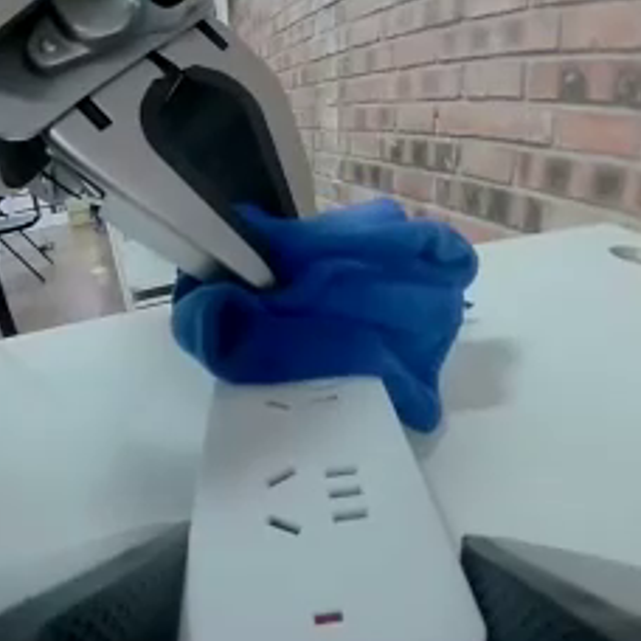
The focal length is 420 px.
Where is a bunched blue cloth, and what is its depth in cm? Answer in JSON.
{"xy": [321, 307], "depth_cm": 14.9}
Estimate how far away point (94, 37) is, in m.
0.107
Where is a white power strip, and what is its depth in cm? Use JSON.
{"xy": [316, 513], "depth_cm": 9.3}
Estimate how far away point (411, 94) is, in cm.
71.3
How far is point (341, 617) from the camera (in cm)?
6.9
